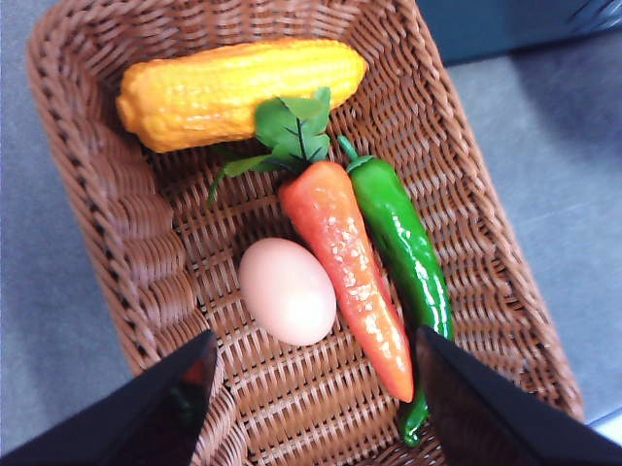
Which is it in the photo: is the egg to the left or to the right of the green pepper? left
how far and which way, in camera directions (left/right, up/down, forward/back), is the wicker basket at x=290, y=405 from the green pepper at x=390, y=214? I need it in centimeters. left: 5.5; down: 10.7; forward: 0.5
Compared with 3 cm, is the egg narrower? (Y/N) N
Ignoring left and right, is the egg up or down from the wicker basket at x=290, y=405 in the picture? up
